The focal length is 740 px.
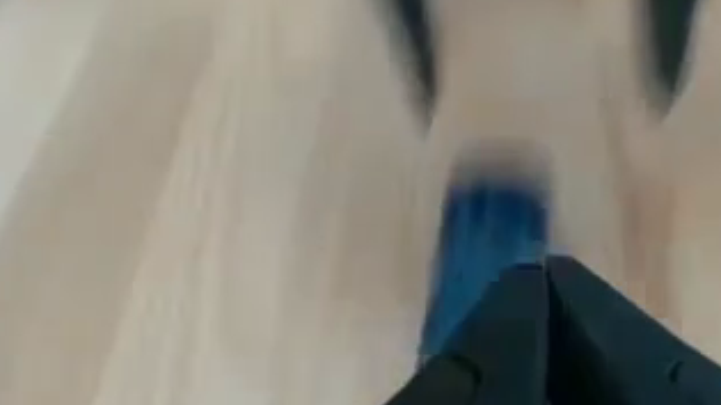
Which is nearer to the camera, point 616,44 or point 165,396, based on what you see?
point 165,396

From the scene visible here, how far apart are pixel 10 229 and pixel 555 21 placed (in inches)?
7.46

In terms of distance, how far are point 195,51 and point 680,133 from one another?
173 mm

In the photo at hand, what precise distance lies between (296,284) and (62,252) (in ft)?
0.24

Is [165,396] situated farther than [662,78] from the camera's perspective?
Yes

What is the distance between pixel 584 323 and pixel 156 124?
0.672 feet

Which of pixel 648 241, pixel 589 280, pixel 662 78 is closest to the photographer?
pixel 589 280

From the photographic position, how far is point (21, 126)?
0.27 metres

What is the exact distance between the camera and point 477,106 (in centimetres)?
23.9

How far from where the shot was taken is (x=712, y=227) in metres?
0.20

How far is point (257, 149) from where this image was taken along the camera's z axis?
24.4 centimetres

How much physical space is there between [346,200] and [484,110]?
0.05 meters

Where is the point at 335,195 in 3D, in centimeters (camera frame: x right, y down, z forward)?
(-0.7, -0.2, 22.7)

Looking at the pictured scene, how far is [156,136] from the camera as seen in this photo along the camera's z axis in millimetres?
256

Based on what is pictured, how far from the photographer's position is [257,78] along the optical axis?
26.5cm

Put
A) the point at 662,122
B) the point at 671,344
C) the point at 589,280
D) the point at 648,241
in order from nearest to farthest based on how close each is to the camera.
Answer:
the point at 671,344, the point at 589,280, the point at 648,241, the point at 662,122

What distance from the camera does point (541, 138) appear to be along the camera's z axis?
226 mm

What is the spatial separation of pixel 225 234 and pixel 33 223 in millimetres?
62

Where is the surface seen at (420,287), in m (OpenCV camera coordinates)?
(0.017, 0.023, 0.203)

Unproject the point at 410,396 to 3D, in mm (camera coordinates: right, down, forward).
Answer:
(5, 17, 67)

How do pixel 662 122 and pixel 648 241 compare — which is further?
pixel 662 122

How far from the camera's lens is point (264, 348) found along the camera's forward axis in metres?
0.20

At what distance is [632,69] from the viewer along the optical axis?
236 millimetres
